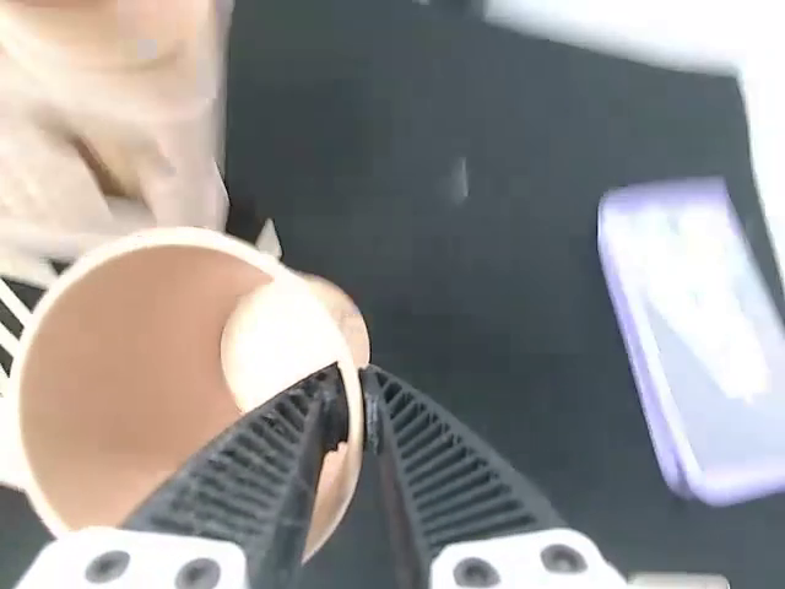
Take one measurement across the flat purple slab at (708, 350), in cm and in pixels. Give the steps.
Real size ≈ 24.3 cm
Opposite edges: (660, 182), (752, 499)
Apparent size = √((752 - 660)² + (499 - 182)²) = 330 px
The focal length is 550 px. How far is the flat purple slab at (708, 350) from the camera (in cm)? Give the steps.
Distance = focal length · real size / apparent size = 550 · 24.3 / 330 = 40.5 cm
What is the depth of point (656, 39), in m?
0.501
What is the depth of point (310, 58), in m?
0.400
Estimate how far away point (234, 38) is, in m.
0.388
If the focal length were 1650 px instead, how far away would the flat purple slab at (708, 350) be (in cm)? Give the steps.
Distance = focal length · real size / apparent size = 1650 · 24.3 / 330 = 121.5 cm
